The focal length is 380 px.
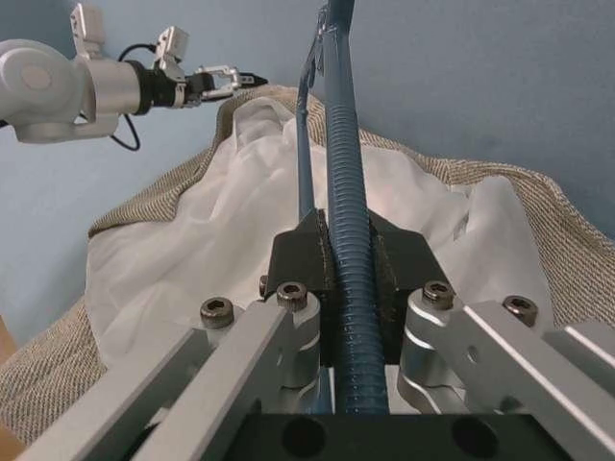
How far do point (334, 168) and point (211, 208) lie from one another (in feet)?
0.693

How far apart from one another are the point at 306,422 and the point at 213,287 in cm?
26.8

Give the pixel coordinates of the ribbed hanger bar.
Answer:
[341,163]

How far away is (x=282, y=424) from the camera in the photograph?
0.251 feet

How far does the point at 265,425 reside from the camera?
0.251ft

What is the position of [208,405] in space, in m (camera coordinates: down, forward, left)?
(0.035, 0.075, 0.019)

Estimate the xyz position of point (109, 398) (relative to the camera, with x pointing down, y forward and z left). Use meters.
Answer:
(0.036, 0.081, 0.042)

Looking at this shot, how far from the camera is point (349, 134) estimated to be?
0.652 ft

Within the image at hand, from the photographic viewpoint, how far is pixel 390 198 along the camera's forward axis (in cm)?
31.0

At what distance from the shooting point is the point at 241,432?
0.076 meters

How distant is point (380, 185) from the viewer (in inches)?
12.62

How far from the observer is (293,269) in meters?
0.138

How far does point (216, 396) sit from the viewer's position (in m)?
0.077

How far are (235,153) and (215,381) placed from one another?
35.8 cm
